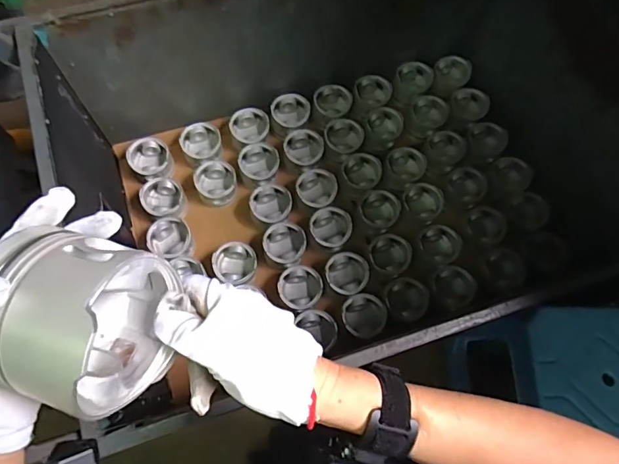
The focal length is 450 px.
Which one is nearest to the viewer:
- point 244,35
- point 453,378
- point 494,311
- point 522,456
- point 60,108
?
point 522,456

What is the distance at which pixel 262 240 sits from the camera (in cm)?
108.4

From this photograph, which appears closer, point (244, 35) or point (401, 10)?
point (244, 35)

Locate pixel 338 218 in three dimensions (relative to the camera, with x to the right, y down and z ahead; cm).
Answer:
(7.2, -3.5, 112.1)

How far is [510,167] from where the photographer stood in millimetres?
1184

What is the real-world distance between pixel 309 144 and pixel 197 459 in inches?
33.84

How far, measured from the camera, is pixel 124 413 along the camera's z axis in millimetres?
602

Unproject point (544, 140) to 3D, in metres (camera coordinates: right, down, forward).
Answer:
(0.557, -0.219, 1.083)

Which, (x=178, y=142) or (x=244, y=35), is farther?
(x=178, y=142)

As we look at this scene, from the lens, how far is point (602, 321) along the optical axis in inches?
35.35

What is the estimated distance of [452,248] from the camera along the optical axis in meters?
1.120

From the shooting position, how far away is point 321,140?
1151 mm

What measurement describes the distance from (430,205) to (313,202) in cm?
30.2

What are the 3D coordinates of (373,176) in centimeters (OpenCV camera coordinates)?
(16.5, -14.7, 116.8)

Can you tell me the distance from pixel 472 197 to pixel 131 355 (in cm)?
99.3

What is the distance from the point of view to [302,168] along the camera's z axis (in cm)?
116.6

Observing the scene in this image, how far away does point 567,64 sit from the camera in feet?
3.174

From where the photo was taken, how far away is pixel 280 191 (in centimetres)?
111.4

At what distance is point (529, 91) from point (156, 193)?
94.2 cm

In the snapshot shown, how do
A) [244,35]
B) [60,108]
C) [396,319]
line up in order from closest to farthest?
[60,108]
[244,35]
[396,319]

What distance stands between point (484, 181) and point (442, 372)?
19.80 inches

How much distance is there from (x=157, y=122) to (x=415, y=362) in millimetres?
951
